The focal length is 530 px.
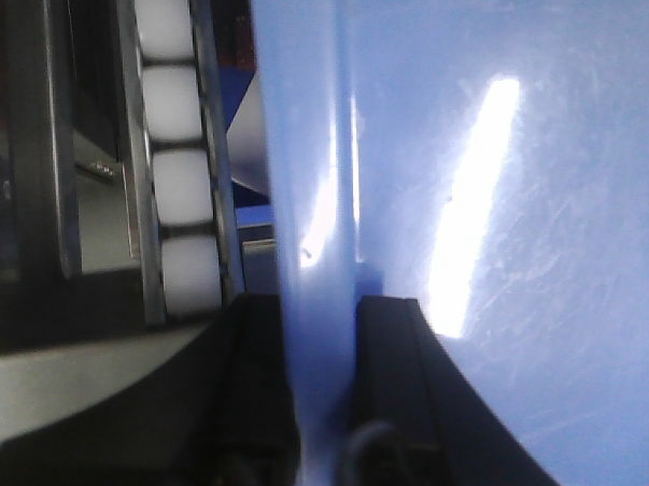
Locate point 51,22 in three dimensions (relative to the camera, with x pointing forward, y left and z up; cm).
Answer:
(21.8, 11.3, 9.2)

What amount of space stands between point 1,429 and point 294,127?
160 millimetres

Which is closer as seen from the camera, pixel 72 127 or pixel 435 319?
pixel 435 319

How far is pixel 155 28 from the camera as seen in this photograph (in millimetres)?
220

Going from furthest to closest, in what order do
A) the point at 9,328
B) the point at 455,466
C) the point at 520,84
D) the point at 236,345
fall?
the point at 9,328 > the point at 520,84 > the point at 236,345 > the point at 455,466

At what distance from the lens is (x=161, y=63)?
0.22 meters

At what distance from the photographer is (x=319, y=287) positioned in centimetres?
9.0

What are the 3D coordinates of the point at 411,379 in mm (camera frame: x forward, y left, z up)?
(84, -13, -21)

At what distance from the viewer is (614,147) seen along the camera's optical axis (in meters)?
0.14

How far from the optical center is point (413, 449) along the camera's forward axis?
6.9 cm

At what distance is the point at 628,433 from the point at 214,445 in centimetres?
14.8

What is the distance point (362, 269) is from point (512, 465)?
0.245 ft

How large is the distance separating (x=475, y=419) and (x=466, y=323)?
7.6 centimetres

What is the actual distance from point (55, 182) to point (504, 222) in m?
0.18

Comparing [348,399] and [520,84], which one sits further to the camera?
[520,84]

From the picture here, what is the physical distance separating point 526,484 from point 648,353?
0.12 meters

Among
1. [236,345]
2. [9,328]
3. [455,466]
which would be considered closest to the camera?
[455,466]

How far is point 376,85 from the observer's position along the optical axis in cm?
12.6

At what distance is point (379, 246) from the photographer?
0.444 ft

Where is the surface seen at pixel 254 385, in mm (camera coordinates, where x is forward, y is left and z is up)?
(86, 11, -23)

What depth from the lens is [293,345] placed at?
92 millimetres

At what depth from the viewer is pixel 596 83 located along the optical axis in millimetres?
137
